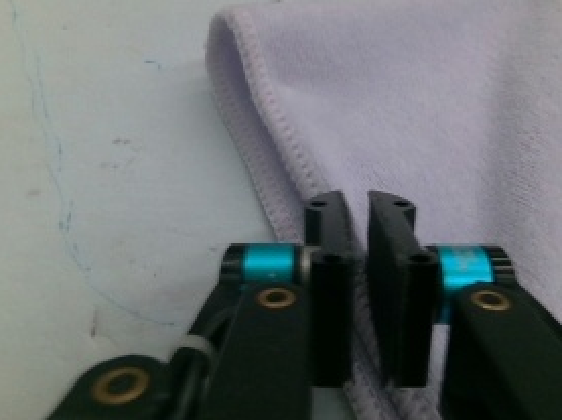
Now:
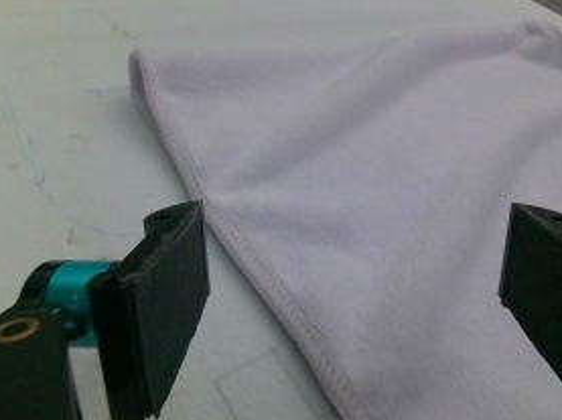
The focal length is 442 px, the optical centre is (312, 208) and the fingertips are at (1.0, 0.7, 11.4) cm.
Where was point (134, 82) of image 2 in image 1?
[225, 62]
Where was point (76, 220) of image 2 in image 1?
[105, 293]
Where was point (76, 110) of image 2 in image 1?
[126, 94]
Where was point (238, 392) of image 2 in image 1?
out of view
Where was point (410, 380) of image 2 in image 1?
out of view
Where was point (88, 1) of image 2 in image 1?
out of view
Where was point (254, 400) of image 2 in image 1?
out of view
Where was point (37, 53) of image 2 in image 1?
[88, 2]
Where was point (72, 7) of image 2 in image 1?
out of view
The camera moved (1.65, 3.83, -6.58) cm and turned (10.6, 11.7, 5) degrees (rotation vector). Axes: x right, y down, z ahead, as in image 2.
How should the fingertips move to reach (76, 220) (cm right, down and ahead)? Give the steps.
In image 1: (105, 293)
Lens distortion: small
Corrected for the turn = (105, 293) rotated by (-10.6, -11.7, -5) degrees = (-23, 427)
Disparity in y = 427 - 220 = 207 px
Pixels from centre = 427 - 208 = 219 px
Depth = (focal length * move down - pixels from centre * move ahead) / disparity = (442 * 3.83 - 219 * (-6.58)) / 207 = (1692.86 - (-1441.02)) / 207 = 3133.88 / 207 = 15.1 cm
Right of the camera = (x - centre x) * depth / focal length = (76 - 312) * 15.1 / 442 = -8.1 cm
Down from the camera = (y - centre y) * depth / focal length = (220 - 208) * 15.1 / 442 = 0.4 cm
Offset = (right, down, depth) - fingertips = (-8.1, 0.4, 15.1) - (1.0, 0.7, 11.4) = (-9.1, -0.3, 3.7) cm
Between the fingers? no
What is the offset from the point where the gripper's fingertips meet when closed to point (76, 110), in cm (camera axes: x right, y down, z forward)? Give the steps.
In image 1: (126, 94)
Lens distortion: small
Corrected for the turn = (126, 94) rotated by (-10.6, -11.7, -5) degrees = (9, 192)
Disparity in y = 192 - 110 = 82 px
Pixels from centre = 192 - 208 = -16 px
Depth = (focal length * move down - pixels from centre * move ahead) / disparity = (442 * 3.83 - (-16) * (-6.58)) / 82 = (1692.86 - 105.28) / 82 = 1587.58 / 82 = 19.4 cm
Right of the camera = (x - centre x) * depth / focal length = (76 - 312) * 19.4 / 442 = -10.4 cm
Down from the camera = (y - centre y) * depth / focal length = (110 - 208) * 19.4 / 442 = -4.3 cm
Offset = (right, down, depth) - fingertips = (-10.4, -4.3, 19.4) - (1.0, 0.7, 11.4) = (-11.4, -5.0, 8.0) cm
Between the fingers? no
